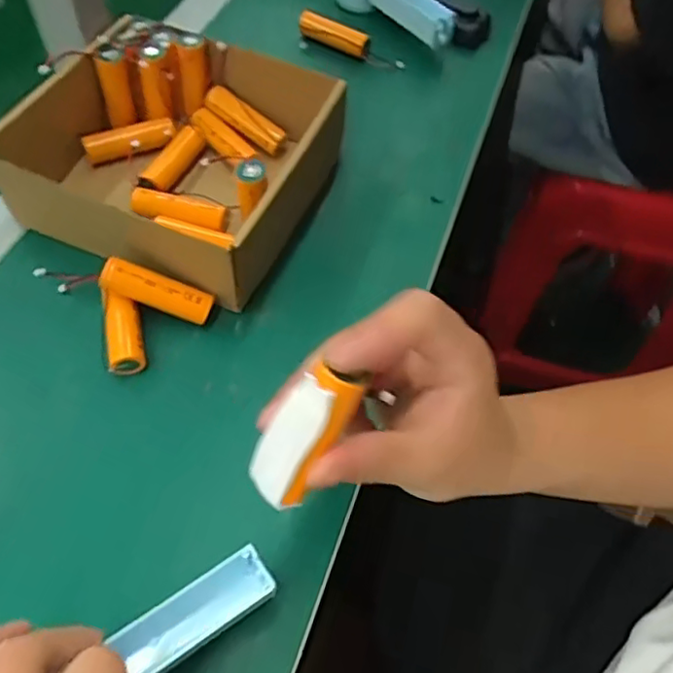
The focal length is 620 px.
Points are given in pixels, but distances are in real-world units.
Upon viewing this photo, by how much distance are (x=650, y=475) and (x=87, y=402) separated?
34.5 cm

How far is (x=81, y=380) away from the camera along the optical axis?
0.393m

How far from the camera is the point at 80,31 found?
0.461 metres

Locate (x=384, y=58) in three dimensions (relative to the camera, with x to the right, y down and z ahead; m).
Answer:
(0.047, -0.269, 0.598)

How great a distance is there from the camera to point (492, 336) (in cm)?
106.7

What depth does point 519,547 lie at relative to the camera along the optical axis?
1.602ft

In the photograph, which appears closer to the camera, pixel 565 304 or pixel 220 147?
pixel 220 147

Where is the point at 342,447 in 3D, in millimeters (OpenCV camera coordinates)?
(3, 45, 250)

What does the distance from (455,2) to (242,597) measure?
1.844 ft

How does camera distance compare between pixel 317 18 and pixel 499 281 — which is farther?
pixel 499 281

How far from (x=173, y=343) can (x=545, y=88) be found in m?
0.596

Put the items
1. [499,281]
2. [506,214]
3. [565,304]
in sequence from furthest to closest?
[565,304], [499,281], [506,214]

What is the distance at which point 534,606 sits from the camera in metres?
0.480

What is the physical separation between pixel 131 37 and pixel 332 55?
0.203 meters

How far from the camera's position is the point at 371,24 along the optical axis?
2.095 feet

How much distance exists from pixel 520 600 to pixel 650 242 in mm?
567

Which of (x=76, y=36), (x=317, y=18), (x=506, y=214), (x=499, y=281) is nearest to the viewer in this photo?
(x=76, y=36)

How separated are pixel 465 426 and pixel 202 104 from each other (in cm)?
37.3

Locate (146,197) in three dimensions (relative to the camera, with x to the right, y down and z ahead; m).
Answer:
(-0.140, -0.102, 0.455)

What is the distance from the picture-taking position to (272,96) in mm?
502

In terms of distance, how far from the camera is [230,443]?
0.388m

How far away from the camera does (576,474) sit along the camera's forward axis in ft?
1.163

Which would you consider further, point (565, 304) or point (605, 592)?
point (565, 304)
